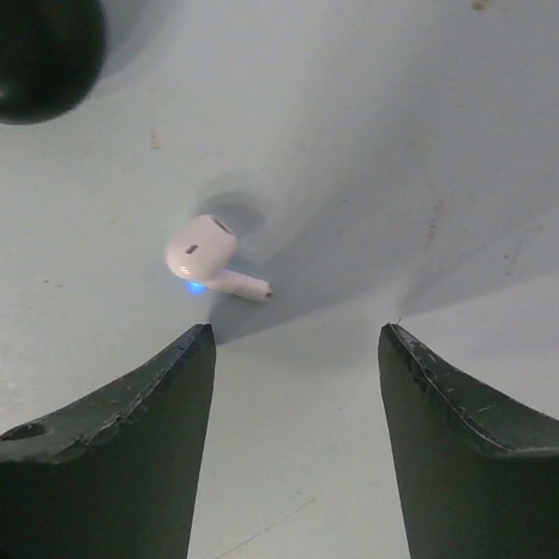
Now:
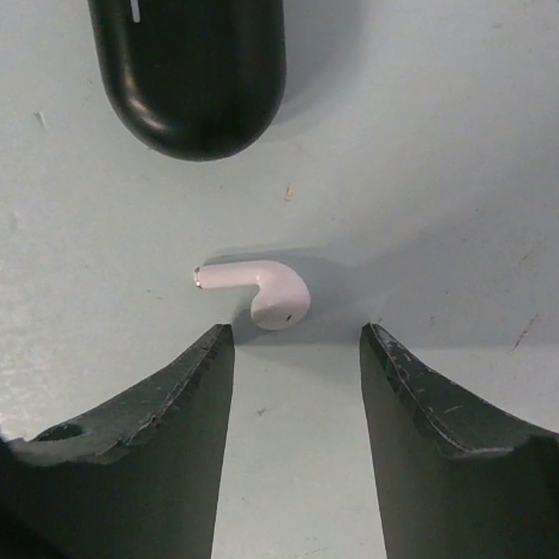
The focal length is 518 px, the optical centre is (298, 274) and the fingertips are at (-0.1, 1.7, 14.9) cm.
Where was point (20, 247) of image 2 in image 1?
out of view
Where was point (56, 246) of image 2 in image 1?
out of view
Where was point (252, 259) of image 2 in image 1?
[143, 220]
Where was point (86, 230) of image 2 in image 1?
out of view
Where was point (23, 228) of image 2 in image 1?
out of view
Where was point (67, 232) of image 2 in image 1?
out of view
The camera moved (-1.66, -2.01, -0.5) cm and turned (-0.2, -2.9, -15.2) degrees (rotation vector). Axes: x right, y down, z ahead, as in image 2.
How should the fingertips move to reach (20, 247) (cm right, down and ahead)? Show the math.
In image 1: out of view, so can't triangulate
Depth by eye ≈ 14.3 cm
Right of the camera = (x − centre x) × depth ÷ focal length = (20 − 298) × 14.3 ÷ 518 = -7.7 cm
Down from the camera = (y − centre y) × depth ÷ focal length = (247 − 274) × 14.3 ÷ 518 = -0.7 cm
Offset = (right, down, depth) − fingertips = (-7.7, -0.7, 14.3) − (-0.1, 1.7, 14.9) = (-7.6, -2.4, -0.6) cm
Is that point where the fingertips would close? no
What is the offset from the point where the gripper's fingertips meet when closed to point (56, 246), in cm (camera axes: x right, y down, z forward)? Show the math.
In image 1: out of view, so can't triangulate
Depth by eye ≈ 14.2 cm
Right of the camera = (x − centre x) × depth ÷ focal length = (56 − 298) × 14.2 ÷ 518 = -6.6 cm
Down from the camera = (y − centre y) × depth ÷ focal length = (246 − 274) × 14.2 ÷ 518 = -0.8 cm
Offset = (right, down, depth) − fingertips = (-6.6, -0.8, 14.2) − (-0.1, 1.7, 14.9) = (-6.5, -2.5, -0.7) cm
Is that point where the fingertips would close? no
